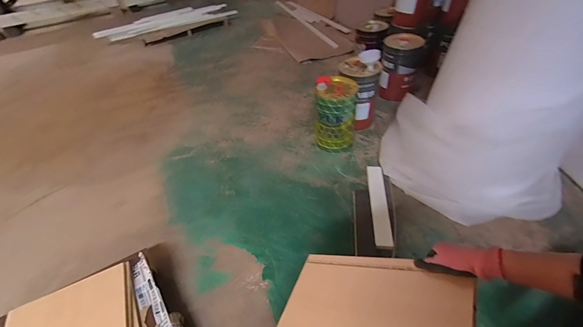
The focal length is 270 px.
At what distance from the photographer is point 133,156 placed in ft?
6.954

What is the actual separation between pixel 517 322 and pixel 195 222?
158.5 cm

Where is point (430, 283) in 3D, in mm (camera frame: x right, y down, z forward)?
(274, 236, 529)

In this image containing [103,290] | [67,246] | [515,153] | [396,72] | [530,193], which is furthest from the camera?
[396,72]

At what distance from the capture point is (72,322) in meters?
1.121

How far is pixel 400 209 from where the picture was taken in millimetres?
1584

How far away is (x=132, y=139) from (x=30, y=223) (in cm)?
81.6

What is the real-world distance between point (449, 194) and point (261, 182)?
1.125 meters

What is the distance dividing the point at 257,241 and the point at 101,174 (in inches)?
54.34

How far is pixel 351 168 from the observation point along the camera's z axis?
1.843 m

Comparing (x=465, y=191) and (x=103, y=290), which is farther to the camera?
(x=465, y=191)

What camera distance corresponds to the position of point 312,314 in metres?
0.660

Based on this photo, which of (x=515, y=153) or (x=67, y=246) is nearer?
(x=515, y=153)

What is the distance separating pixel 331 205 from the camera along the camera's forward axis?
1.596 metres

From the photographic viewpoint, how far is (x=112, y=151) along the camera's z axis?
2.128 m

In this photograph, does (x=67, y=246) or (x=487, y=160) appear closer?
(x=487, y=160)

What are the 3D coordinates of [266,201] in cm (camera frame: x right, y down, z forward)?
(-15.2, 23.3, 167.8)

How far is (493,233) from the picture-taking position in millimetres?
1433

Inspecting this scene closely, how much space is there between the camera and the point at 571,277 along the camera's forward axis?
14.64 inches

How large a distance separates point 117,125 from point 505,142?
2.687 metres

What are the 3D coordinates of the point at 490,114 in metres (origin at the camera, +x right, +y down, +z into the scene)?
(0.894, -0.222, 1.195)

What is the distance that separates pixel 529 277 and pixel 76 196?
94.85 inches

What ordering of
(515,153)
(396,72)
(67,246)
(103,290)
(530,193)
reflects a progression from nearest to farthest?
1. (103,290)
2. (515,153)
3. (530,193)
4. (67,246)
5. (396,72)
